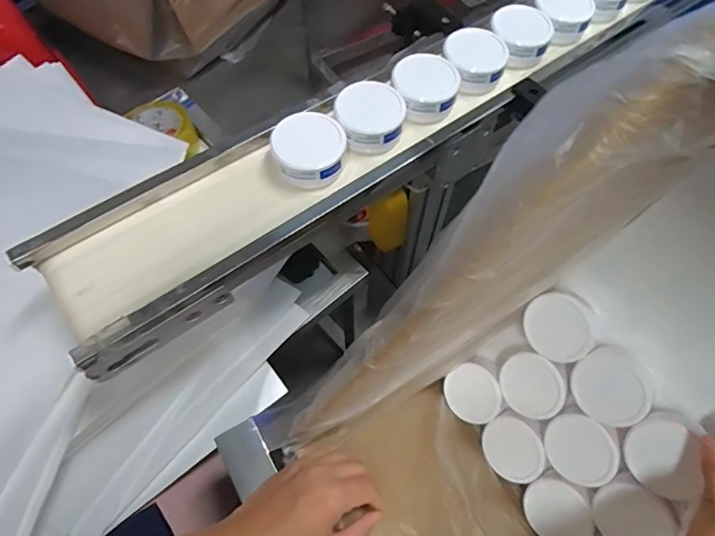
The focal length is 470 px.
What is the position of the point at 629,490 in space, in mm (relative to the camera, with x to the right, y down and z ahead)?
(278, 226, 468)

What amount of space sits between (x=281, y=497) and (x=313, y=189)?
0.28m

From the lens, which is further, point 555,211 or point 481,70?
point 481,70

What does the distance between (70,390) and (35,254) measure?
14.4 cm

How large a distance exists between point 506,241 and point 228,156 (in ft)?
1.05

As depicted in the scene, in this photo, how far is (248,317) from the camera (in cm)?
59.7

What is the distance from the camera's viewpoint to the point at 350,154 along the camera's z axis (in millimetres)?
508

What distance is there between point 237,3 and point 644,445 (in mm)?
1414

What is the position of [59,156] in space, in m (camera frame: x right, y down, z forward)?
(-0.424, -0.160, 0.685)

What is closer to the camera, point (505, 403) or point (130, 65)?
point (505, 403)

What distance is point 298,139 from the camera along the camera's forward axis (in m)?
0.47

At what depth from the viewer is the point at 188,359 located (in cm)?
57.1

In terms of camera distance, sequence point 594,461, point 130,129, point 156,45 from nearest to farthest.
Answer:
1. point 594,461
2. point 130,129
3. point 156,45

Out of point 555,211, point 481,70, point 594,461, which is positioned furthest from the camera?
point 481,70

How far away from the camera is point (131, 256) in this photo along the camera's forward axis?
0.46m

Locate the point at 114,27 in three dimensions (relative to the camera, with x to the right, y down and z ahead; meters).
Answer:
(-0.678, -0.674, 1.338)

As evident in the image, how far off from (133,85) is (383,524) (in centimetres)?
140.5

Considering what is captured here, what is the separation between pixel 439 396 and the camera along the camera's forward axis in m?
0.59

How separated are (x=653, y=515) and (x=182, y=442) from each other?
1.631ft

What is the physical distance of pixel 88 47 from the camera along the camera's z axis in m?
1.36

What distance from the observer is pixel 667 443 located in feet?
1.45

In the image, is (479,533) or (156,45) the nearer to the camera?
(479,533)

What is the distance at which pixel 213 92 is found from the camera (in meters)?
1.50
